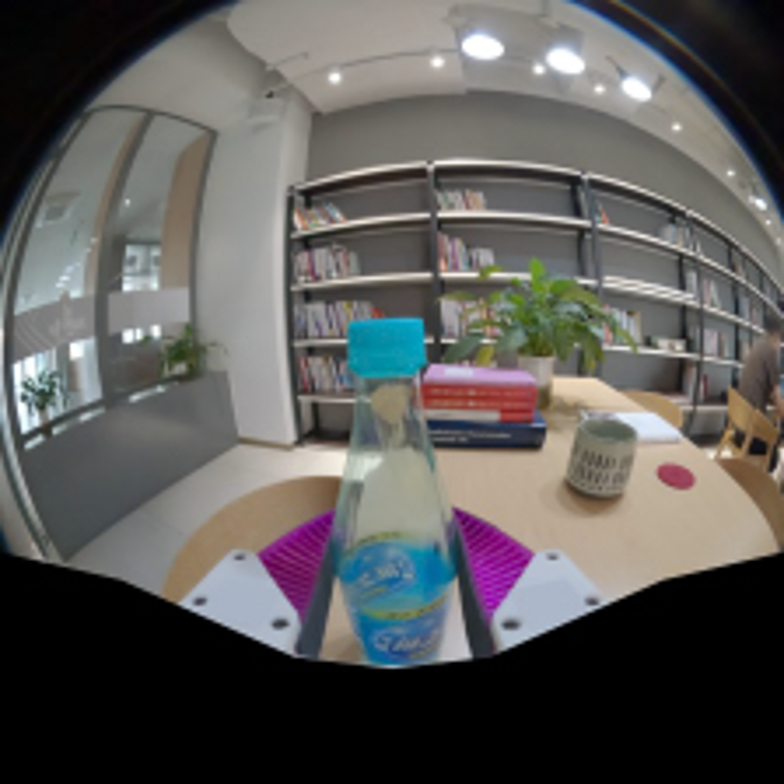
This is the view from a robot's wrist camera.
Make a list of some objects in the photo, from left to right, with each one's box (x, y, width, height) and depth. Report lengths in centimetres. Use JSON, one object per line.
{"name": "wooden chair", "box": [161, 476, 179, 126], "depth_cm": 40.0}
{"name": "green potted plant", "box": [161, 326, 59, 56], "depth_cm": 200.0}
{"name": "dark blue book", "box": [427, 413, 119, 35], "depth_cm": 52.3}
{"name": "green potted plant", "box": [441, 259, 196, 151], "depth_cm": 58.5}
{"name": "grey ceramic cup", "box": [567, 420, 70, 77], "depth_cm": 30.1}

